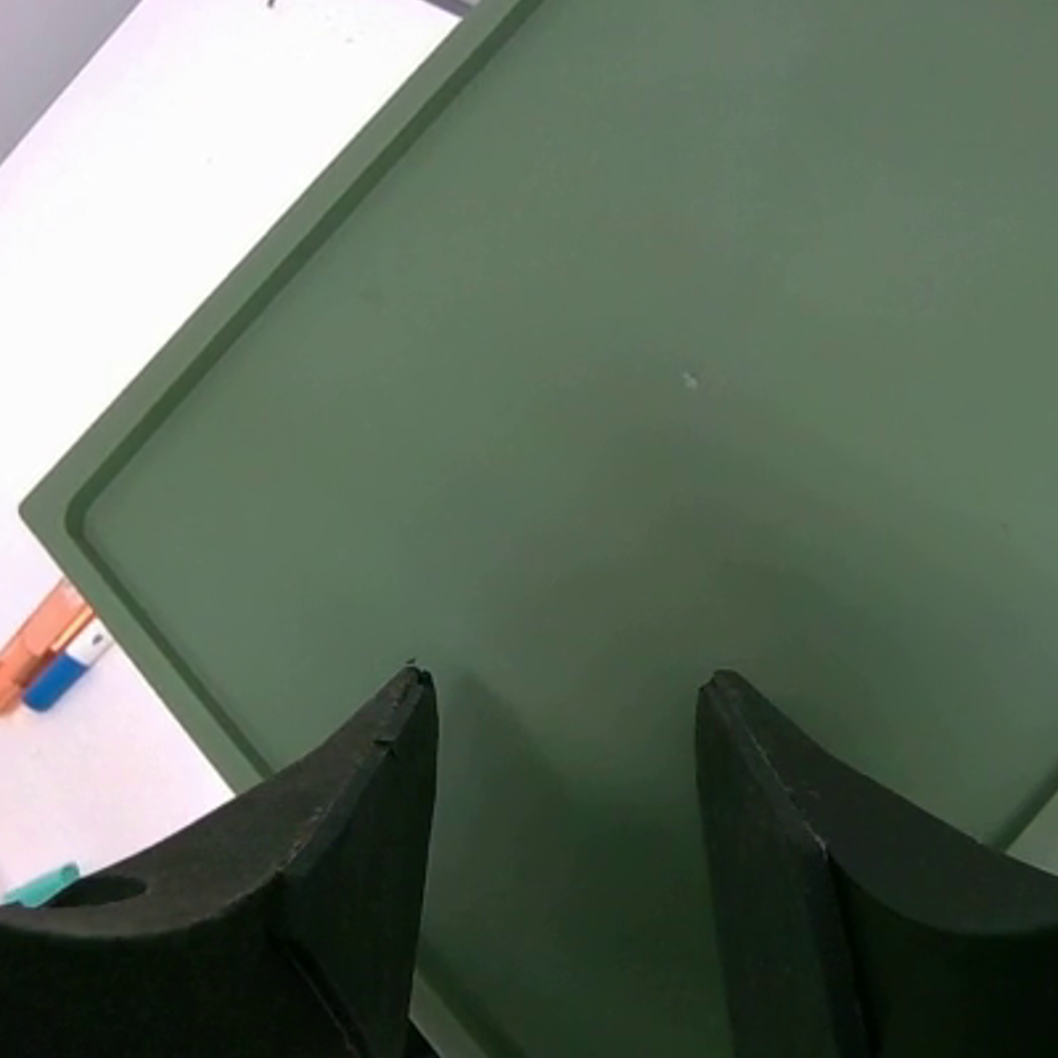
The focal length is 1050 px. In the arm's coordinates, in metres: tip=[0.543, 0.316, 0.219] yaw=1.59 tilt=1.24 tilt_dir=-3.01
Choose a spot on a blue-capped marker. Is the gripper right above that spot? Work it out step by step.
Blue-capped marker: pixel (75, 667)
Spot straight below the gripper: (587, 707)
Offset right in the image ≈ -0.301 m
Offset up in the image ≈ 0.080 m
Image right, in the arm's axes = (cos(yaw), sin(yaw)) = (cos(1.59), sin(1.59)) = (-0.019, 1.000)
Image up, in the arm's axes = (-sin(yaw), cos(yaw)) = (-1.000, -0.019)
Move = offset right × image right + offset up × image up = -0.301 × (-0.019, 1.000) + 0.080 × (-1.000, -0.019) = (-0.074, -0.303) m
Target = tip + move = (0.543, 0.316) + (-0.074, -0.303) = (0.469, 0.013) m
Distance to move = √((-0.074)² + (-0.303)²) = 0.312 m
Lined up (within 0.02 m)? 0.312 ≥ 0.02, so no
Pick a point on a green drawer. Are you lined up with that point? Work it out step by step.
Green drawer: pixel (868, 302)
Spot straight below the gripper: (587, 707)
Offset right in the image ≈ 0.048 m
Offset up in the image ≈ 0.060 m
Image right, in the arm's axes = (cos(yaw), sin(yaw)) = (cos(1.59), sin(1.59)) = (-0.019, 1.000)
Image up, in the arm's axes = (-sin(yaw), cos(yaw)) = (-1.000, -0.019)
Move = offset right × image right + offset up × image up = 0.048 × (-0.019, 1.000) + 0.060 × (-1.000, -0.019) = (-0.061, 0.047) m
Target = tip + move = (0.543, 0.316) + (-0.061, 0.047) = (0.482, 0.363) m
Distance to move = √((-0.061)² + 0.047²) = 0.077 m
Lined up (within 0.02 m)? 0.077 ≥ 0.02, so no
